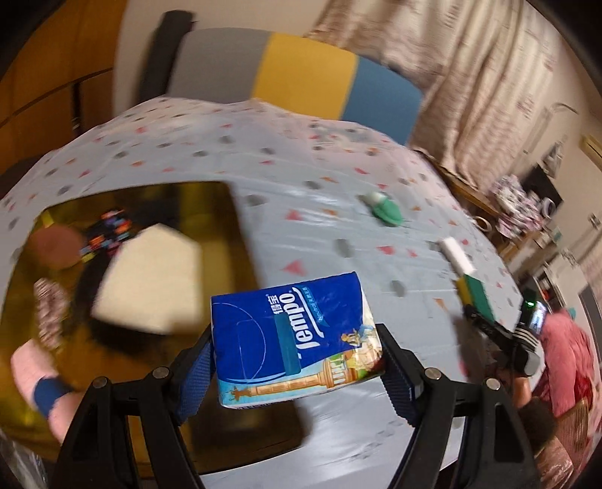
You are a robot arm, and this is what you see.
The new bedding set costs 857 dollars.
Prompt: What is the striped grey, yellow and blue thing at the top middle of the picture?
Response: It's the headboard of the bed.

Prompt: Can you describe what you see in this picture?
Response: A gripper holds a packet over a bed with a patterned sheet, with an open container of assorted items on the left, a few small objects on the bed, and curtains and a cluttered area on the right.

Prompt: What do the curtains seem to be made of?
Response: Patterned fabric

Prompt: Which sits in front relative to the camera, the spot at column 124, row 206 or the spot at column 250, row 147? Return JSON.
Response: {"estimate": "spot at column 124, row 206"}

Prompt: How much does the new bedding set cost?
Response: The new bedding set costs 857 dollars.

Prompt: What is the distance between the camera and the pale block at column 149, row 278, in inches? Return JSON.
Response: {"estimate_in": 6.9}

